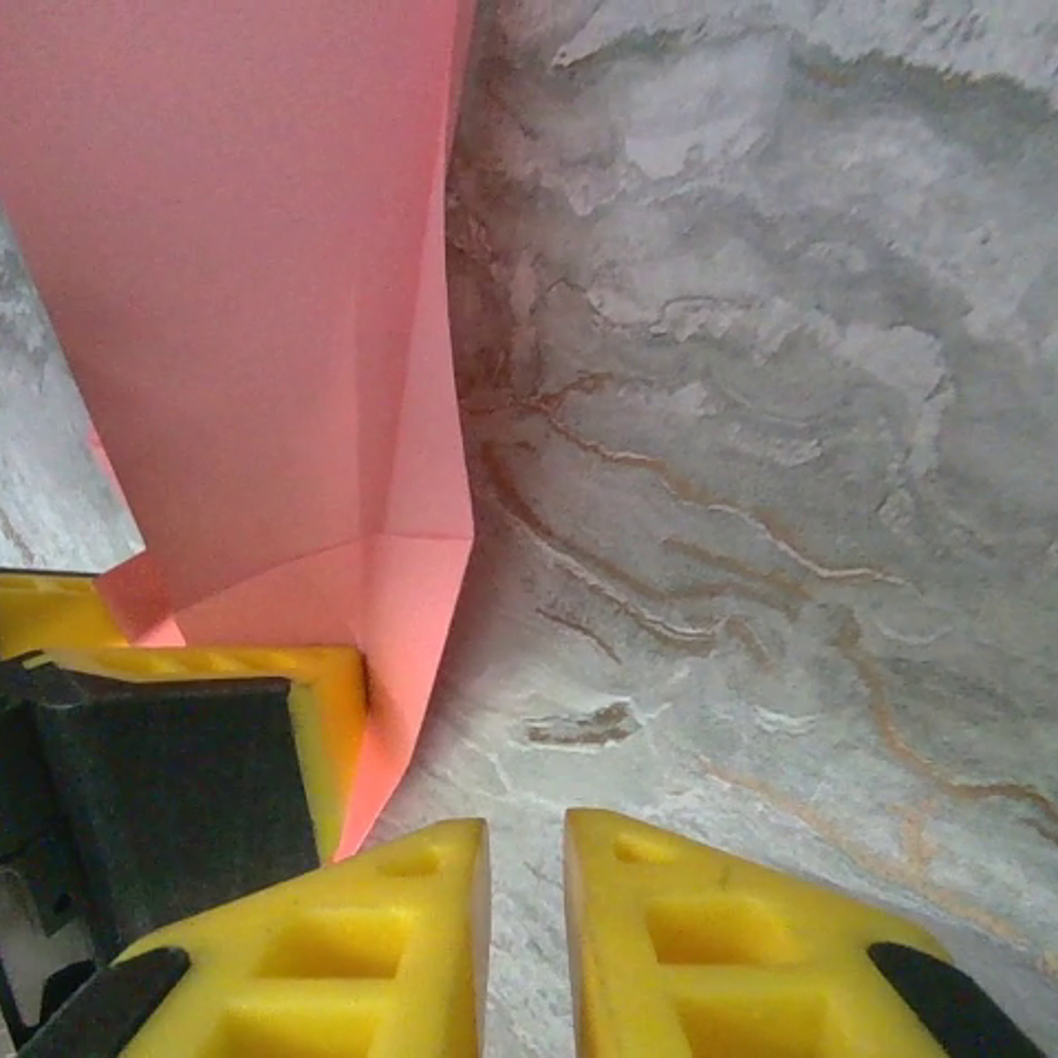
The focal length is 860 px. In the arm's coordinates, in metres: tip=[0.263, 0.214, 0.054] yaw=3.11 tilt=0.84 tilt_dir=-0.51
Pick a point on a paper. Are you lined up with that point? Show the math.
Paper: at (254, 281)
Going straight down, the gripper lands at: (727, 758)
Error right in the image ~ -0.072 m
Error up in the image ~ 0.073 m
Image right, in the arm's axes = (cos(yaw), sin(yaw)) = (cos(3.11), sin(3.11)) = (-1.000, 0.032)
Image up, in the arm's axes = (-sin(yaw), cos(yaw)) = (-0.032, -1.000)
Move = error right * image right + error up * image up = -0.072 * (-1.000, 0.032) + 0.073 * (-0.032, -1.000) = (0.070, -0.075) m
New position = tip + move = (0.263, 0.214) + (0.070, -0.075) = (0.333, 0.139) m
Distance to move = sqrt(0.070**2 + (-0.075)**2) = 0.103 m
Lined up (within 0.02 m)? 0.103 >= 0.02, so no
